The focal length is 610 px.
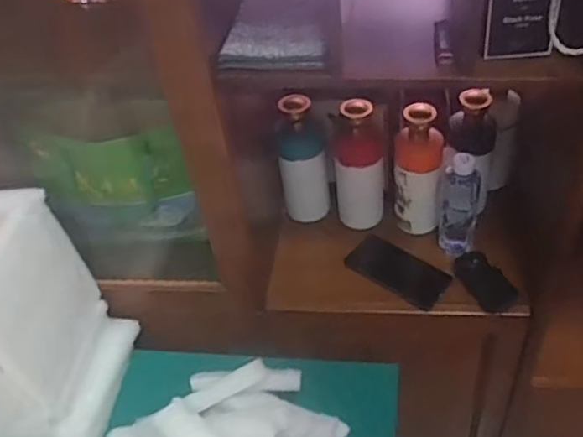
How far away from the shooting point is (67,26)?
0.885 m

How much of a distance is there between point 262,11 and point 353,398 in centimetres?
57.2

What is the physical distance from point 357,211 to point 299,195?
0.336 ft

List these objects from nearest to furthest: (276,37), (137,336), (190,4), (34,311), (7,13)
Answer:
(190,4)
(276,37)
(34,311)
(7,13)
(137,336)

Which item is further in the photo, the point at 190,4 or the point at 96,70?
the point at 96,70

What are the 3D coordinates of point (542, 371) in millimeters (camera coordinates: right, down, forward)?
(531, 323, 1235)

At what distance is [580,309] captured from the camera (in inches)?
45.17

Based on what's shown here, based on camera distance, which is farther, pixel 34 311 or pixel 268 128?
pixel 268 128

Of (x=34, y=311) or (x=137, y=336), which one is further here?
(x=137, y=336)

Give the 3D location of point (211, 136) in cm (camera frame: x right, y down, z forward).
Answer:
(-8.7, -9.4, 72.6)

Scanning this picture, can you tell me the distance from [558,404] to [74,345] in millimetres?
969

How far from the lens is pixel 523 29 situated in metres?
0.627

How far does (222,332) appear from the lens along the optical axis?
103.1 centimetres

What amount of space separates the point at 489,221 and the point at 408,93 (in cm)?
34.2

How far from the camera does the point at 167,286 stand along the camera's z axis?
96.2cm

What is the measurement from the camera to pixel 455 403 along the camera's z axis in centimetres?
148.6

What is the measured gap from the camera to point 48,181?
936 mm

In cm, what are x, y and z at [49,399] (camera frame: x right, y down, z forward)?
(-29.8, 22.8, 83.0)

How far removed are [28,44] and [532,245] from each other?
85.0 cm

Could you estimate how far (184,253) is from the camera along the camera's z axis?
1128mm

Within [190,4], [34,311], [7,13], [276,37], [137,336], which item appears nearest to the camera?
[190,4]

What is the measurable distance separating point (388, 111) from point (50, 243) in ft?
1.681

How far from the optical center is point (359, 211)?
101.2 cm
